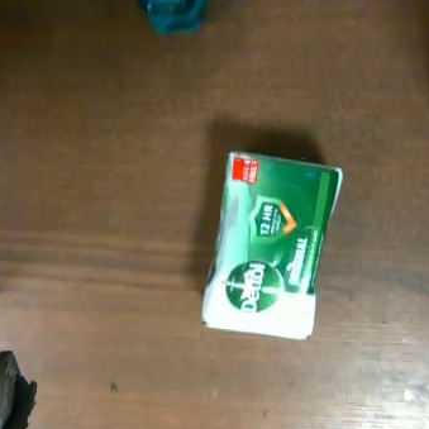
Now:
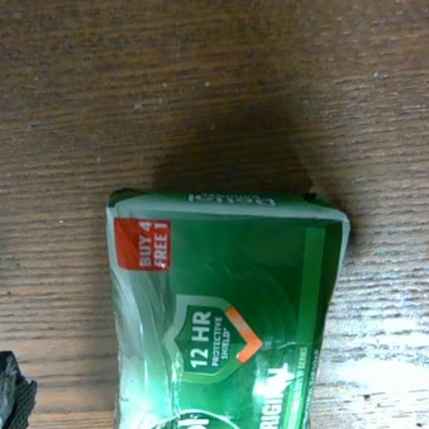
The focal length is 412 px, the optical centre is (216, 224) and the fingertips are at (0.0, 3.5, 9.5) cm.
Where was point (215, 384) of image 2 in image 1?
[270, 244]
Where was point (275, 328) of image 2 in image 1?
[302, 218]
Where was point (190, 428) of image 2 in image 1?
[255, 269]
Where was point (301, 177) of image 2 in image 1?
[321, 160]
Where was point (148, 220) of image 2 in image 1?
[249, 159]
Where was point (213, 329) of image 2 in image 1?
[273, 214]
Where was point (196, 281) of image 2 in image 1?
[268, 190]
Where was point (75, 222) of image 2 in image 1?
[199, 173]
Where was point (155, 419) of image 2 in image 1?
[237, 262]
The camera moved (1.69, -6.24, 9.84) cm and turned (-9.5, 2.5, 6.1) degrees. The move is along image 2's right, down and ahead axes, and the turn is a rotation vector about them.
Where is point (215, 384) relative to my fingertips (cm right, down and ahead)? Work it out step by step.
Match in image 1: (270, 244)
Lens distortion: small
Corrected for the turn = (270, 244) rotated by (9.5, -2.5, -6.1) degrees = (250, 171)
Parallax in y = 171 - 384 = -213 px
Pixels from centre = 171 - 224 = -53 px
Depth = (focal length * move down - pixels from centre * move ahead) / parallax = (412 * (-6.24) - (-53) * 9.84) / (-213) = (-2570.88 - (-521.52)) / (-213) = -2049.36 / (-213) = 9.6 cm
Right of the camera = (x - centre x) * depth / focal length = (215 - 216) * 9.6 / 412 = 0.0 cm
Down from the camera = (y - centre y) * depth / focal length = (384 - 224) * 9.6 / 412 = 3.7 cm
Offset = (right, down, depth) - fingertips = (0.0, 3.7, 9.6) - (0.0, 3.5, 9.5) = (0.0, 0.2, 0.1) cm
Between the fingers? yes
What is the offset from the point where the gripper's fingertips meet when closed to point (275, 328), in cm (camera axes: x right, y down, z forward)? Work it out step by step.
Match in image 1: (302, 218)
Lens distortion: small
Corrected for the turn = (302, 218) rotated by (9.5, -2.5, -6.1) degrees = (280, 141)
Parallax in y = 141 - 328 = -187 px
Pixels from centre = 141 - 224 = -83 px
Depth = (focal length * move down - pixels from centre * move ahead) / parallax = (412 * (-6.24) - (-83) * 9.84) / (-187) = (-2570.88 - (-816.72)) / (-187) = -1754.16 / (-187) = 9.4 cm
Right of the camera = (x - centre x) * depth / focal length = (275 - 216) * 9.4 / 412 = 1.3 cm
Down from the camera = (y - centre y) * depth / focal length = (328 - 224) * 9.4 / 412 = 2.4 cm
Offset = (right, down, depth) - fingertips = (1.3, 2.4, 9.4) - (0.0, 3.5, 9.5) = (1.3, -1.1, -0.1) cm
Between the fingers? maybe
